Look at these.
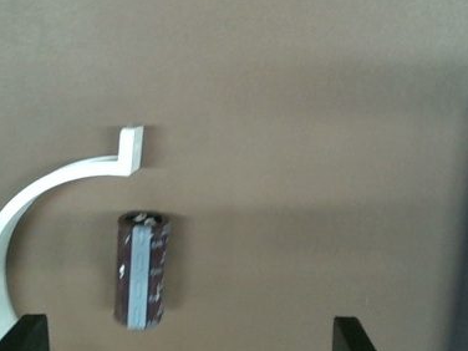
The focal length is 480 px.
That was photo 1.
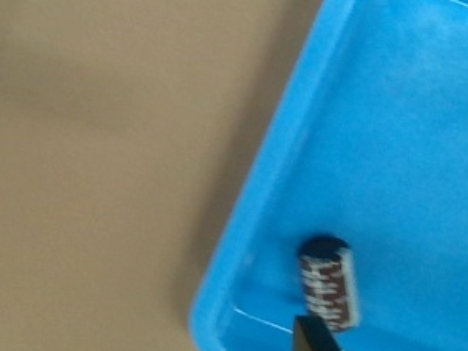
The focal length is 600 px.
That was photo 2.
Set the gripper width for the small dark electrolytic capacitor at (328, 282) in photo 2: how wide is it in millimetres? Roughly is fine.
27
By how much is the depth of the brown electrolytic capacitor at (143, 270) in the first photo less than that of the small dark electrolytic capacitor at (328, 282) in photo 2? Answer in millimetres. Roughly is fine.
59
